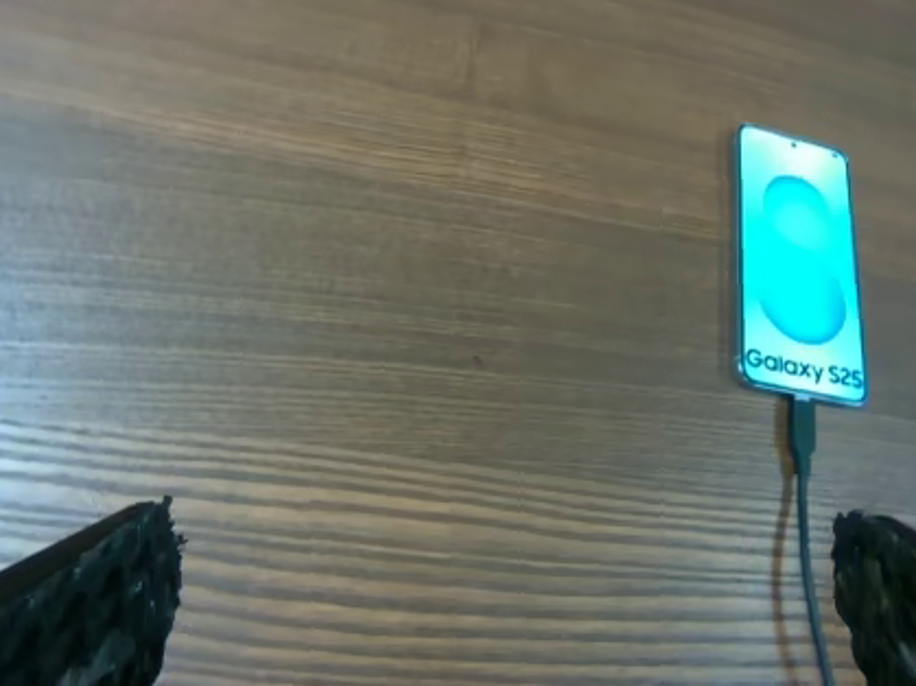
- From the wrist camera, does the phone located at 799,359 show up left or right of the gripper? Answer in JSON.
- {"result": "right"}
